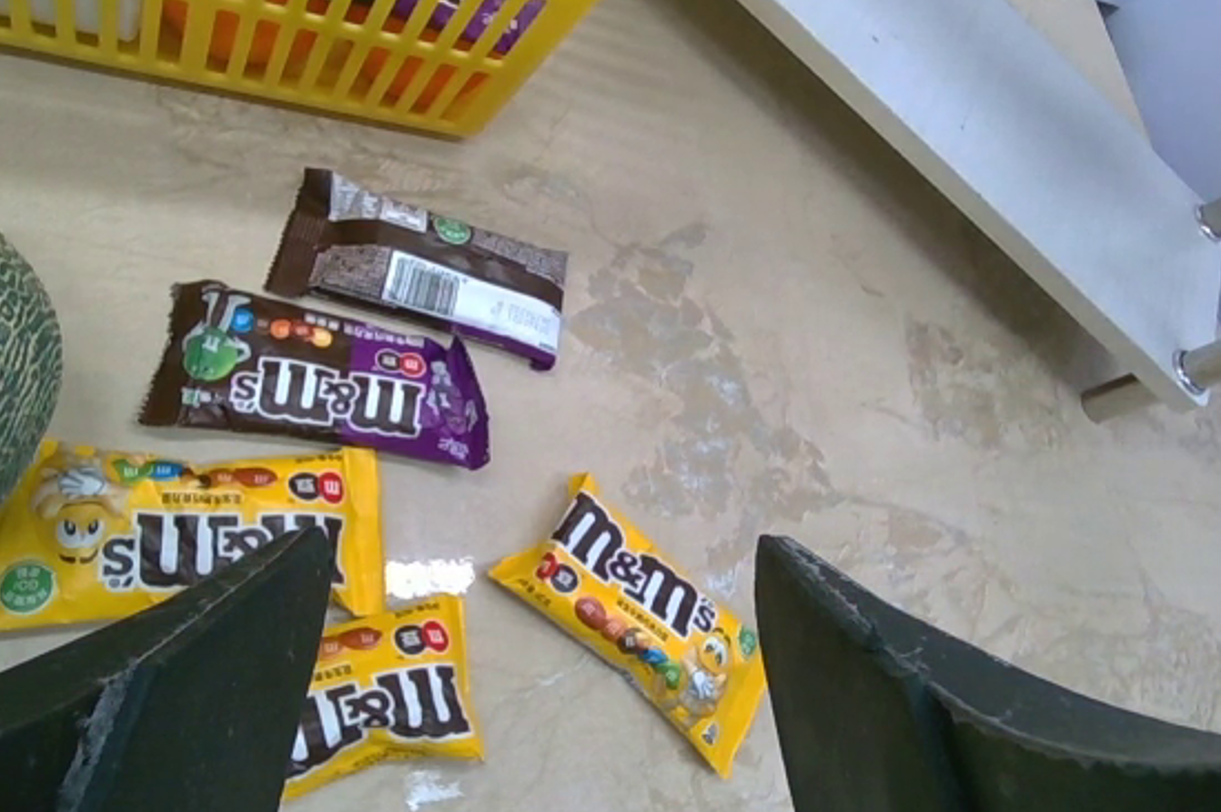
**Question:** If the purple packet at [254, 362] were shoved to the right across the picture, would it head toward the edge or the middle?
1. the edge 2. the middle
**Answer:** 2

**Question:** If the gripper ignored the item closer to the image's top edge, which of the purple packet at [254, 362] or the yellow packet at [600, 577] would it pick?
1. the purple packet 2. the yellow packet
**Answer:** 2

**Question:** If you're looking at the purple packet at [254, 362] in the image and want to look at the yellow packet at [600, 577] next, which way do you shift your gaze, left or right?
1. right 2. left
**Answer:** 1

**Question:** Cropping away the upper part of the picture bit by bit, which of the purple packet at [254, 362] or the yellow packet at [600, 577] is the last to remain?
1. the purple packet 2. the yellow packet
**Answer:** 2

